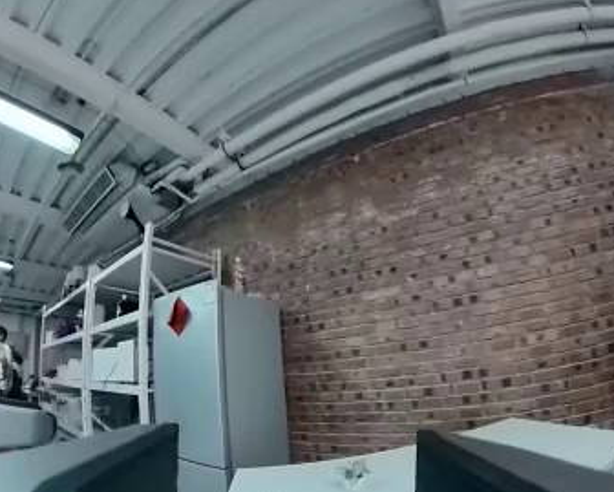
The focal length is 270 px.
1. What's the length of the vector from pixel (472, 240) to pixel (152, 145)?
[1] 2.34 m
[2] 4.07 m
1
2. Am I right that pixel (152, 145) is closer to the camera than pixel (472, 240), or not?
[1] No
[2] Yes
1
3. Report the depth value at pixel (84, 227).
[1] 2.43 m
[2] 1.40 m
1
4. the depth at pixel (357, 342)?
[1] 0.83 m
[2] 1.36 m
2
5. Depth estimate for pixel (468, 375), please.
[1] 1.06 m
[2] 1.92 m
1
6. From pixel (532, 246), how far is pixel (84, 227)?
[1] 1.92 m
[2] 6.78 m
[3] 3.61 m
[4] 1.03 m
3
